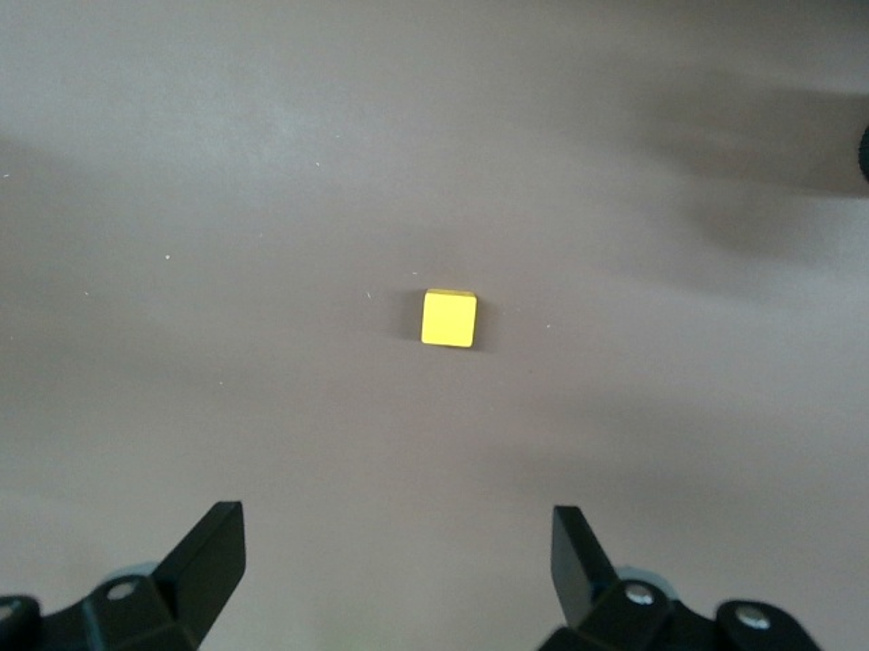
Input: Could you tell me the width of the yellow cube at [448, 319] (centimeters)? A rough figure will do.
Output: 5
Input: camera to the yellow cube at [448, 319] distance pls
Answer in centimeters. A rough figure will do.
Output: 51
